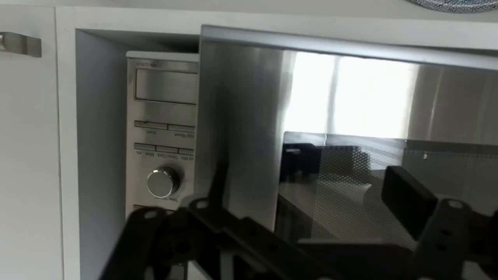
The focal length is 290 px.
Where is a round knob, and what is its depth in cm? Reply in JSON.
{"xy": [163, 178], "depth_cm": 27.0}
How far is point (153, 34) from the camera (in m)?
0.258
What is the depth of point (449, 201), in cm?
11.6
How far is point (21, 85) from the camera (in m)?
0.278
